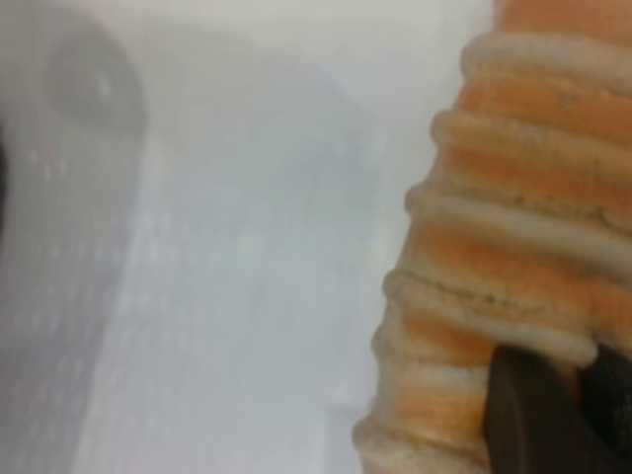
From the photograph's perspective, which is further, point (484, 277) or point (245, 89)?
point (245, 89)

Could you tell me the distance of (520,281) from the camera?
11.9 centimetres

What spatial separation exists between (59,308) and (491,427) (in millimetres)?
126

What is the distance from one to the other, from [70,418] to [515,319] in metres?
0.13

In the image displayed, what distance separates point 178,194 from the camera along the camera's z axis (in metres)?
0.17

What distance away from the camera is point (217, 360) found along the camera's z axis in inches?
6.72

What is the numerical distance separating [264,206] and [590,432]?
100mm

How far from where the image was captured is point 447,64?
15.5 centimetres

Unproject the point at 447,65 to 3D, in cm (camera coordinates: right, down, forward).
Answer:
(3.5, -4.5, 15.5)

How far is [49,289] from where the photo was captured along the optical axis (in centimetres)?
18.0

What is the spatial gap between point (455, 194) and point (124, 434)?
11.9 cm

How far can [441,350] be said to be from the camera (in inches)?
4.91

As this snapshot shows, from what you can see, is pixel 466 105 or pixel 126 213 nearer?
pixel 466 105

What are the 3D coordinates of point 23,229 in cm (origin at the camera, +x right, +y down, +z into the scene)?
(-8.6, -0.4, 18.0)

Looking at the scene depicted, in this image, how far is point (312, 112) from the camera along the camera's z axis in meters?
0.16

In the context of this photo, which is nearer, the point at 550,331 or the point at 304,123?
the point at 550,331

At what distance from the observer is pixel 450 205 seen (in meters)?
0.13
